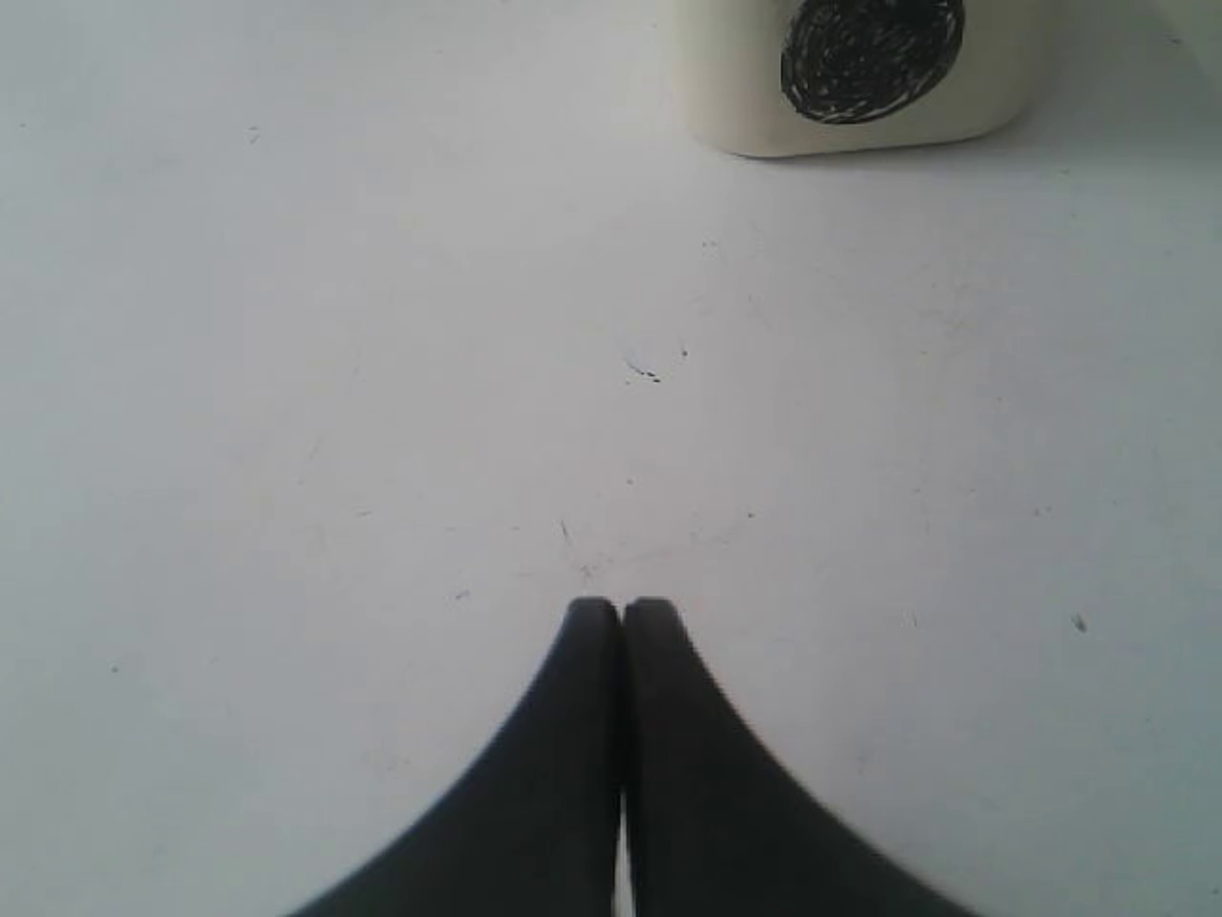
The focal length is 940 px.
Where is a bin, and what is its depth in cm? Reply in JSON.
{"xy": [869, 98], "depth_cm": 37.8}
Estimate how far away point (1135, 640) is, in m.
0.242
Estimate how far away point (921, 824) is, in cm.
21.4
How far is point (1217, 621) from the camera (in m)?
0.244
